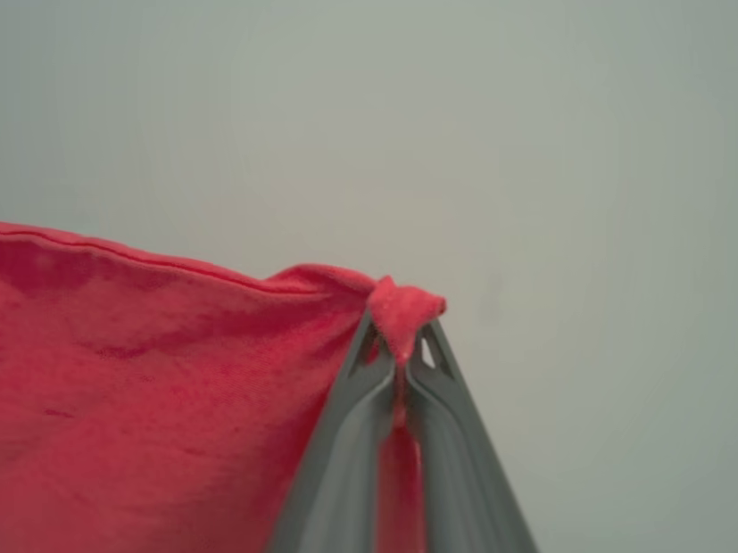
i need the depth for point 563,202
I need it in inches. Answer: Roughly 14.8 inches.
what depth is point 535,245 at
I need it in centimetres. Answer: Roughly 38.7 centimetres.
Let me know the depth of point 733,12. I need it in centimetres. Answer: Roughly 35.0 centimetres.
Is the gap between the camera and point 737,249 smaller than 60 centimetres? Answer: Yes.
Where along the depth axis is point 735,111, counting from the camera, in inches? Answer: Roughly 15.0 inches.
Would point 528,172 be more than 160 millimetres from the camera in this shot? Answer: Yes.
